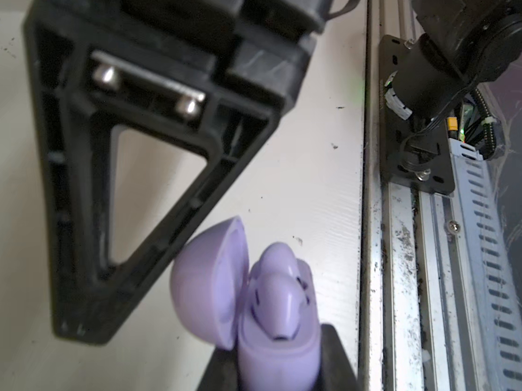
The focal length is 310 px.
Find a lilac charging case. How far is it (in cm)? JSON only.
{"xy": [253, 310], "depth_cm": 7.9}
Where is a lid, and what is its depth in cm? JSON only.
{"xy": [210, 270], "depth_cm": 7.7}
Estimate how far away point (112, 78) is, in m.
0.076
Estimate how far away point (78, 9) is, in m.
0.071
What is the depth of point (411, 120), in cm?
31.3
